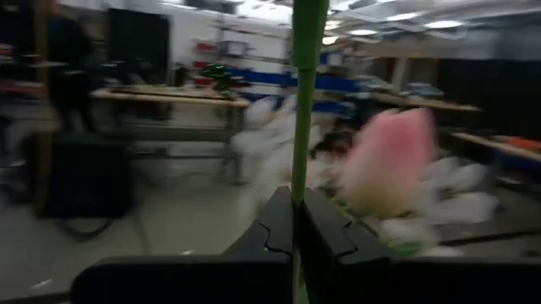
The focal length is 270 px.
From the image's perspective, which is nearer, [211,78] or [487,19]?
[211,78]

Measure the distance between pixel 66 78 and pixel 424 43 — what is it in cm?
494.1

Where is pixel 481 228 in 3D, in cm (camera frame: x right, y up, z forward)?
(198.0, -69.9, 256.4)

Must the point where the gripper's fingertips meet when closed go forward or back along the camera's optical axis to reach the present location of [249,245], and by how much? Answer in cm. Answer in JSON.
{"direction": "back", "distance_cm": 4.7}

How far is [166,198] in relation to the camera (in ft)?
7.945

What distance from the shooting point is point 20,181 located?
2166 mm

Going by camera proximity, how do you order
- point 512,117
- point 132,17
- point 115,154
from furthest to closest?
point 512,117 > point 132,17 > point 115,154

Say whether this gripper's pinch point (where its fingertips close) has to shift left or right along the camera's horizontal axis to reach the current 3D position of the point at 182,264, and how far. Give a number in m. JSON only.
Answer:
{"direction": "left", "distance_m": 0.022}

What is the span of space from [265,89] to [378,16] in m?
2.340

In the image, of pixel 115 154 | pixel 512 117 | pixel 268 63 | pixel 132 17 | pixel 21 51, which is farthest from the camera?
pixel 268 63

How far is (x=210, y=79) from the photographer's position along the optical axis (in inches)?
115.97

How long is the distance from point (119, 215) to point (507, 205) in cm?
401.3

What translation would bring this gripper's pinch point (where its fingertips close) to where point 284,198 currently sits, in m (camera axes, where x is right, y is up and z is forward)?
(-0.006, 0.004, -0.016)

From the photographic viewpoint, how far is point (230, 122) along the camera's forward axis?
2643mm

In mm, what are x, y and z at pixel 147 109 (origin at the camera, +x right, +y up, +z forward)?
(-1123, 408, 2455)

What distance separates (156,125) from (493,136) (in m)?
3.335

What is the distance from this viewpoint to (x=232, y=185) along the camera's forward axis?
9.283 ft

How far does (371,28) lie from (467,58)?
1581mm

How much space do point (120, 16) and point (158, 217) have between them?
214.2 cm

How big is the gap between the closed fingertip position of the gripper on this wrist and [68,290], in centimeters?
180.9

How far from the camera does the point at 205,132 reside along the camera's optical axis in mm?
2516

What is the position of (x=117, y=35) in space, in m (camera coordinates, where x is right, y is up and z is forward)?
(-1.591, 1.234, 2.796)

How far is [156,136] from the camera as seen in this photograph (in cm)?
231.9

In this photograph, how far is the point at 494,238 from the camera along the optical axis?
7.980 feet

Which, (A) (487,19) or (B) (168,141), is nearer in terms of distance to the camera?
(B) (168,141)

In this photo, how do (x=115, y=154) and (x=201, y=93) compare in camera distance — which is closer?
(x=115, y=154)

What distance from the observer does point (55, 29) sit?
7.689 feet
